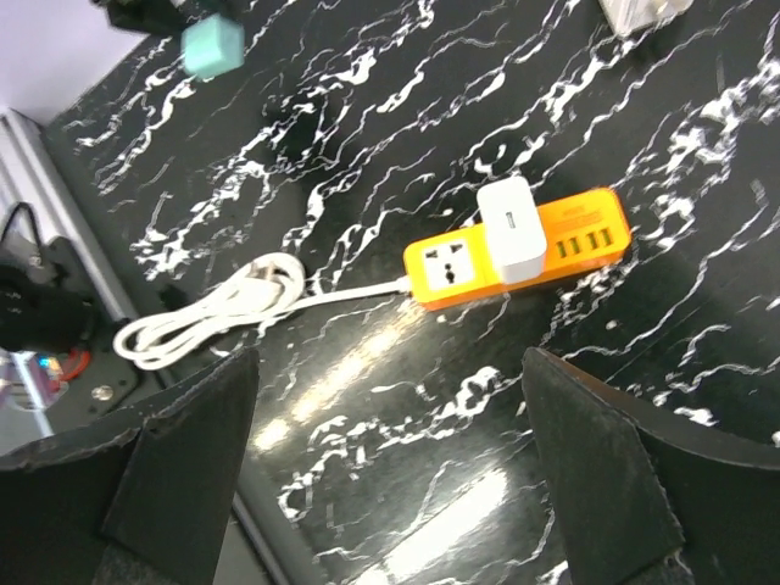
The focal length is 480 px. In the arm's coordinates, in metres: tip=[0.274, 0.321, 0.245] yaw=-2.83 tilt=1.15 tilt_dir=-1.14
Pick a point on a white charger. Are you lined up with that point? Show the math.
White charger: at (516, 238)
Spot straight below the gripper: (473, 399)
Error right in the picture: about 0.041 m
Error up in the picture: about 0.091 m
Picture right, in the arm's axes = (cos(yaw), sin(yaw)) = (cos(-2.83), sin(-2.83)) = (-0.952, -0.307)
Picture up, in the arm's axes = (-sin(yaw), cos(yaw)) = (0.307, -0.952)
Move = error right * picture right + error up * picture up = 0.041 * (-0.952, -0.307) + 0.091 * (0.307, -0.952) = (-0.011, -0.099) m
Target = tip + move = (0.274, 0.321) + (-0.011, -0.099) = (0.263, 0.222) m
Length of the move = sqrt((-0.011)^2 + (-0.099)^2) = 0.100 m
Lined up (within 0.02 m)? 0.100 >= 0.02, so no
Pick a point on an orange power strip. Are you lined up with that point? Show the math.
Orange power strip: at (451, 271)
Spot straight below the gripper: (473, 399)
Error right in the picture: about -0.008 m
Error up in the picture: about 0.092 m
Picture right, in the arm's axes = (cos(yaw), sin(yaw)) = (cos(-2.83), sin(-2.83)) = (-0.952, -0.307)
Picture up, in the arm's axes = (-sin(yaw), cos(yaw)) = (0.307, -0.952)
Move = error right * picture right + error up * picture up = -0.008 * (-0.952, -0.307) + 0.092 * (0.307, -0.952) = (0.036, -0.085) m
Target = tip + move = (0.274, 0.321) + (0.036, -0.085) = (0.310, 0.236) m
Length of the move = sqrt(0.036^2 + (-0.085)^2) = 0.092 m
Lined up (within 0.02 m)? 0.092 >= 0.02, so no
